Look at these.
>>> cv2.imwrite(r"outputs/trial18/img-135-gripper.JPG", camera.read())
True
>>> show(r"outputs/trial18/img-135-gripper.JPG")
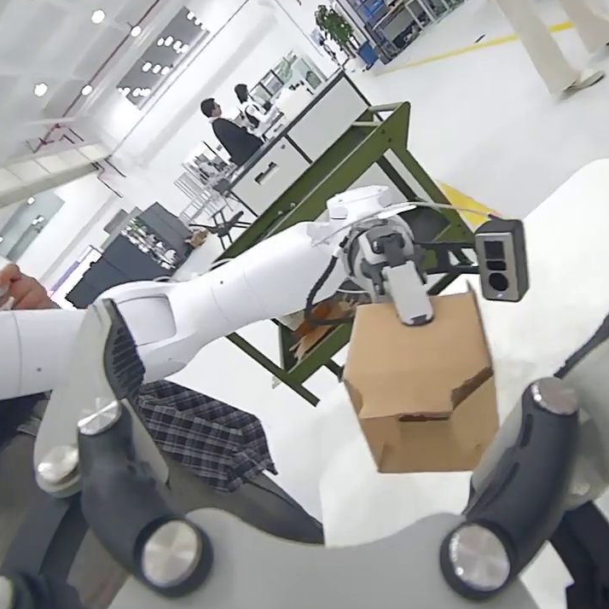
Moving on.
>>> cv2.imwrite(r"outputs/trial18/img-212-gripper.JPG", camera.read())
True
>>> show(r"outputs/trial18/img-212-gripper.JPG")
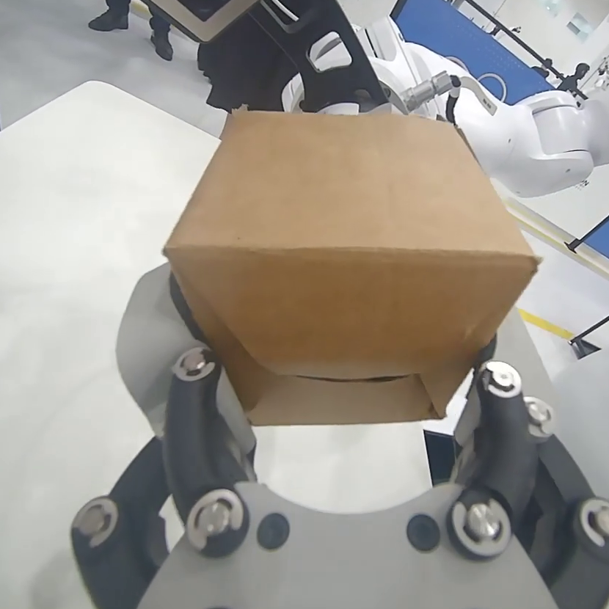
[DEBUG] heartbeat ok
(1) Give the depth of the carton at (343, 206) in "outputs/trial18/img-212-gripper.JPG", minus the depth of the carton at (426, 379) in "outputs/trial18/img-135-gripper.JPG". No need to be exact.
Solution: -14 centimetres
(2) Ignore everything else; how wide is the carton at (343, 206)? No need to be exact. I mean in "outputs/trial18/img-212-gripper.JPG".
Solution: Approximately 8 centimetres
